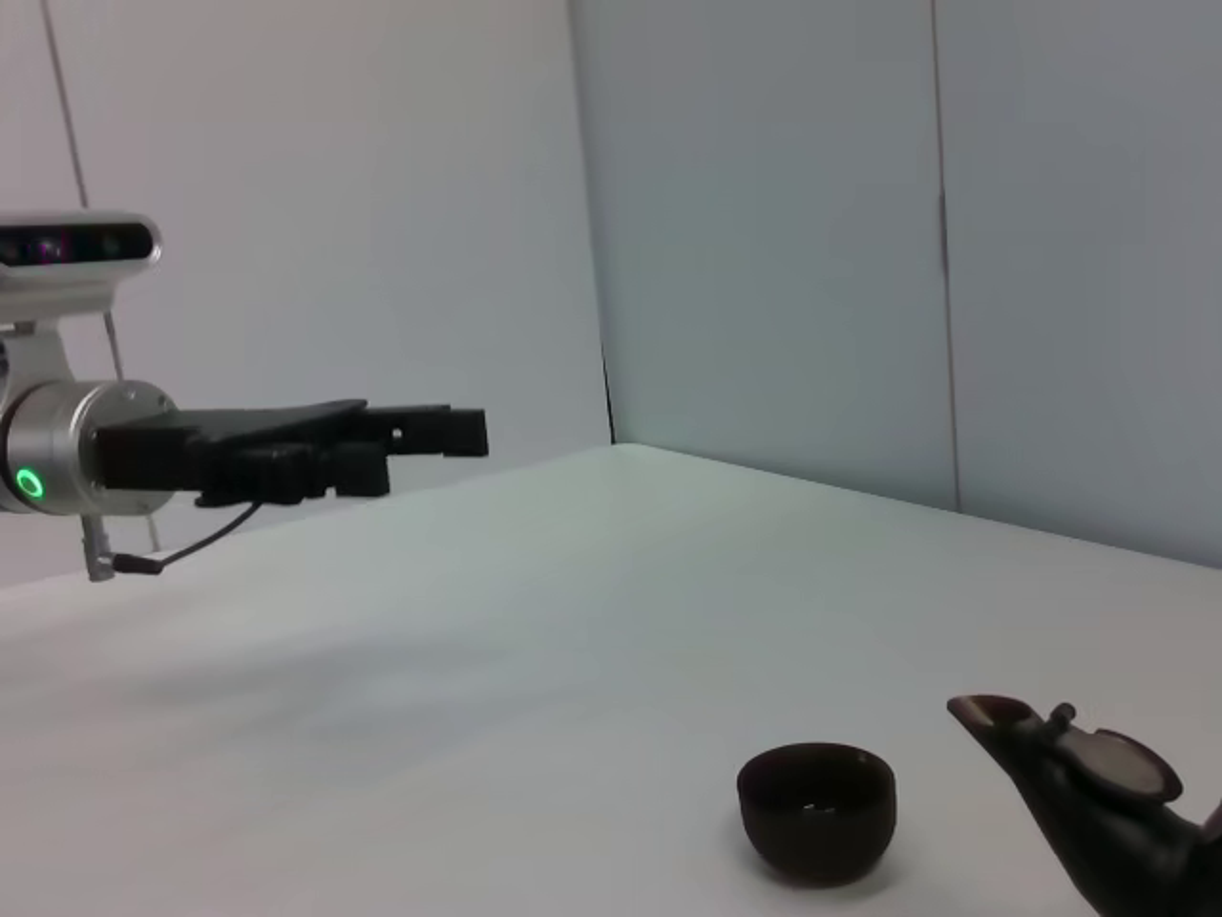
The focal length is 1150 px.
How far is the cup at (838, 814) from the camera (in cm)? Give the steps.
Actual span ~ 4.8 cm
Edges: (741, 814), (896, 814)
Span in the image = 896 - 741 = 155 px
Depth = focal length * actual span / span in the image = 1150 * 4.8 / 155 = 35.6 cm
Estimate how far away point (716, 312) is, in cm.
90.6
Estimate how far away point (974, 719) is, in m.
0.275
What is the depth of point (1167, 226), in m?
0.601
